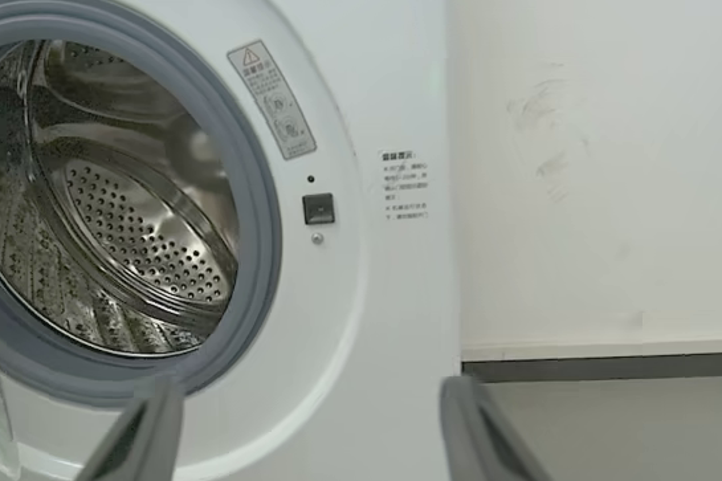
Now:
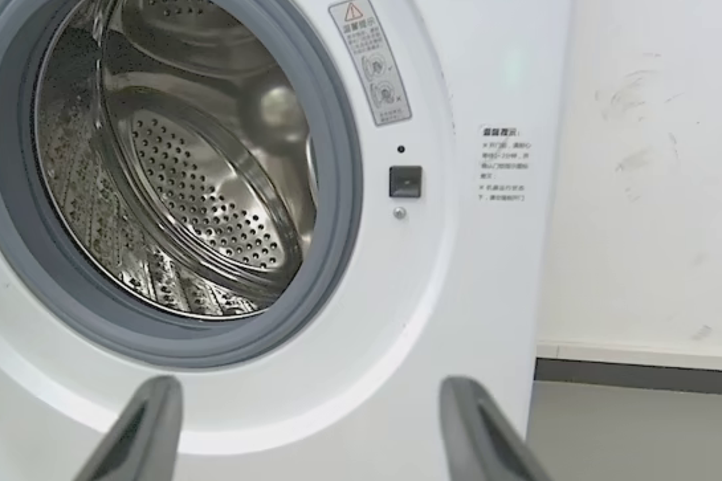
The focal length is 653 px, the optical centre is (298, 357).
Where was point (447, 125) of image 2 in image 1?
[349, 153]
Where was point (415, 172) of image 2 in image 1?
[326, 199]
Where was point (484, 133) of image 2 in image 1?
[383, 158]
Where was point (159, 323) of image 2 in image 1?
[107, 367]
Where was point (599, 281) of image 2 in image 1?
[534, 282]
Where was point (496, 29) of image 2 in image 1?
[382, 62]
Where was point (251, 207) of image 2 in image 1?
[190, 243]
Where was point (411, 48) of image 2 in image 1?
[308, 85]
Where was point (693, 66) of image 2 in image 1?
[595, 73]
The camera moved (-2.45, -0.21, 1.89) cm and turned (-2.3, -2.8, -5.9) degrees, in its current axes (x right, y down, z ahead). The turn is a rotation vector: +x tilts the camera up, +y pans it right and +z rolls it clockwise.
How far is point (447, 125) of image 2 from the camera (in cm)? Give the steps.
In image 1: (349, 153)
Lens distortion: small
Corrected for the turn = (349, 153) rotated by (2.3, 2.8, 5.9) degrees = (405, 131)
Shift in x = 405 − 447 = -42 px
Pixels from centre = 405 − 298 = 107 px
Depth = (focal length × move right − pixels from centre × move ahead) ÷ shift = (653 × (-2.45) − 107 × 1.89) ÷ (-42) = (-1599.85 − 202.23) ÷ (-42) = -1802.08 ÷ (-42) = 42.9 cm
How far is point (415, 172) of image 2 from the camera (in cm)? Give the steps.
In image 1: (326, 199)
Lens distortion: small
Corrected for the turn = (326, 199) rotated by (2.3, 2.8, 5.9) degrees = (376, 176)
Shift in x = 376 − 415 = -39 px
Pixels from centre = 376 − 298 = 78 px
Depth = (focal length × move right − pixels from centre × move ahead) ÷ shift = (653 × (-2.45) − 78 × 1.89) ÷ (-39) = (-1599.85 − 147.42) ÷ (-39) = -1747.27 ÷ (-39) = 44.8 cm
